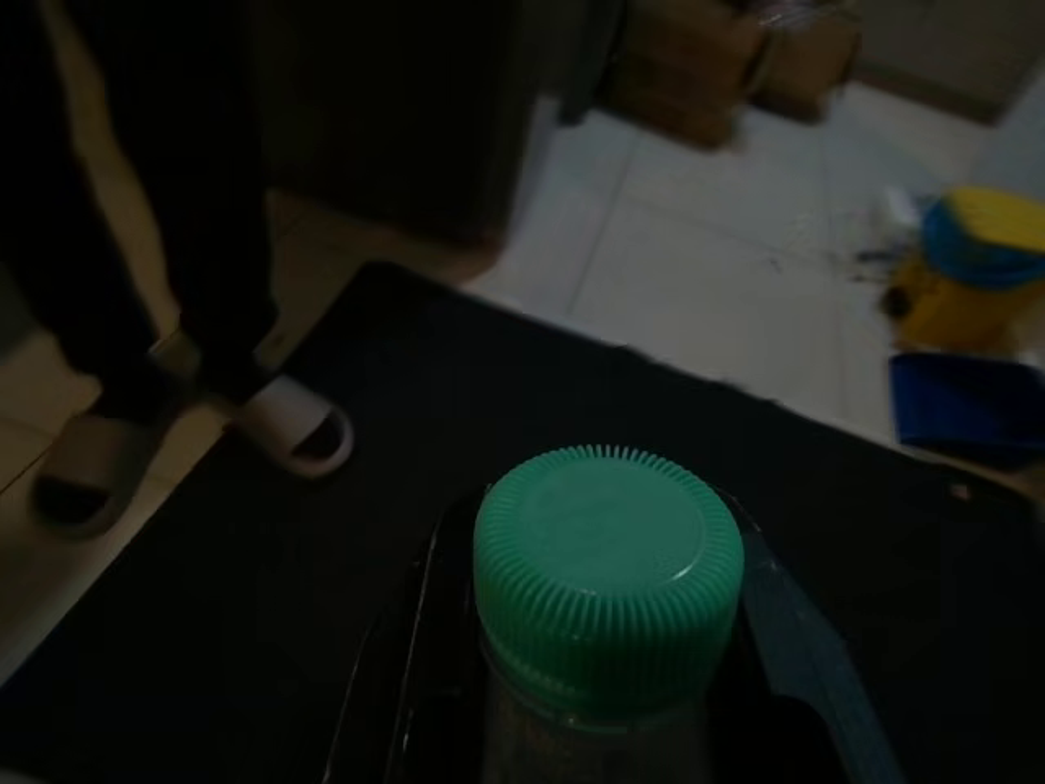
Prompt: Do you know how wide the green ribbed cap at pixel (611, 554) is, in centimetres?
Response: 2.7 cm.

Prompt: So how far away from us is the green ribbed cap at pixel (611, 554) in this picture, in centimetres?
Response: 6.6 cm.

